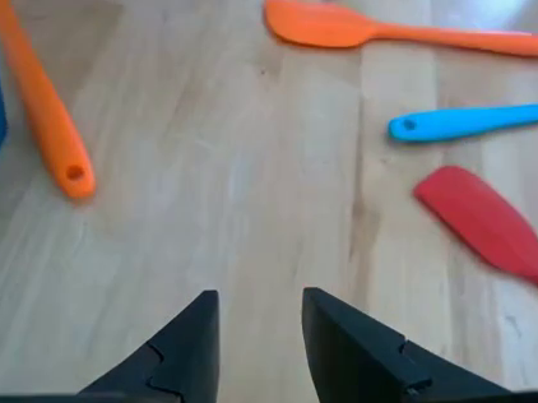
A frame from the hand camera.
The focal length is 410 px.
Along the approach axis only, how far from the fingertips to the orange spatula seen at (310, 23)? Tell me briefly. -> Roughly 0.177m ahead of the tips.
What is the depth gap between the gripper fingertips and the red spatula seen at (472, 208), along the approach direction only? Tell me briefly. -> 0.097m ahead.
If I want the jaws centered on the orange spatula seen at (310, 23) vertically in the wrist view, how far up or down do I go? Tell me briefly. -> 0.088m up in the wrist view.
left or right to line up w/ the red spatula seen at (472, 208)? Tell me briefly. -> Pretty sure it's right.
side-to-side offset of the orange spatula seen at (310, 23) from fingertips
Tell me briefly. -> It's 0.044m to the right.
